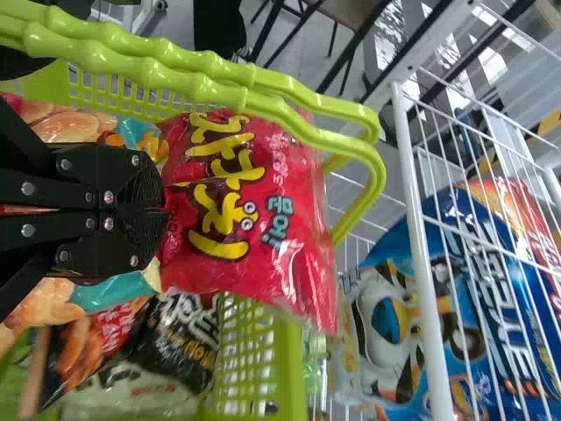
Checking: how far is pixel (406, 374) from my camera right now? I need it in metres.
0.378 m
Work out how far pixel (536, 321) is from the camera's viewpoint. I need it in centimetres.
33.6 cm
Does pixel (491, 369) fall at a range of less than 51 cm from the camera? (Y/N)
Y
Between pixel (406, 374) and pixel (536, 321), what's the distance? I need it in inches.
5.6 in
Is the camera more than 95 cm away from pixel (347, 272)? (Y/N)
N
